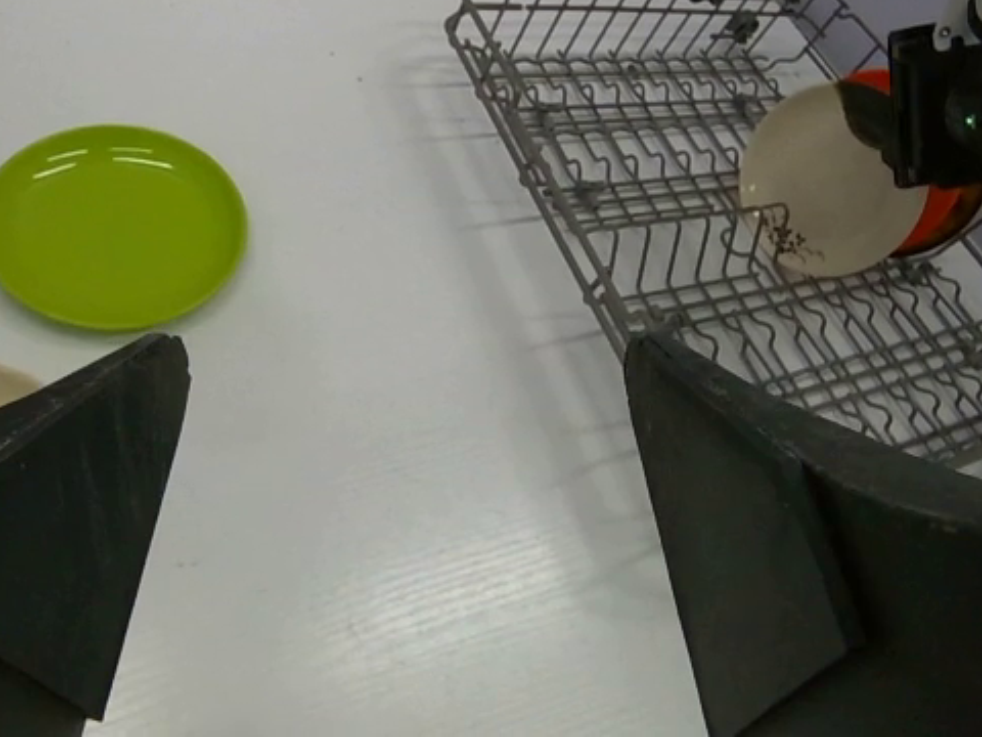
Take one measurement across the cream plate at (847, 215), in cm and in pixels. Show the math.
Physical size: about 14.4 cm
Edges: (761, 126), (881, 259)
Apparent size = sqrt((881 - 761)^2 + (259 - 126)^2) = 179 px
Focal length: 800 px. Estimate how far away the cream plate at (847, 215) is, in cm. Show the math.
Depth = focal length * physical size / apparent size = 800 * 14.4 / 179 = 64.4 cm
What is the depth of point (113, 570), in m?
0.117
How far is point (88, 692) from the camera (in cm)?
11.0
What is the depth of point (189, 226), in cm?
49.7
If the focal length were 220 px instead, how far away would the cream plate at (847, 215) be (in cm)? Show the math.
Depth = focal length * physical size / apparent size = 220 * 14.4 / 179 = 17.7 cm
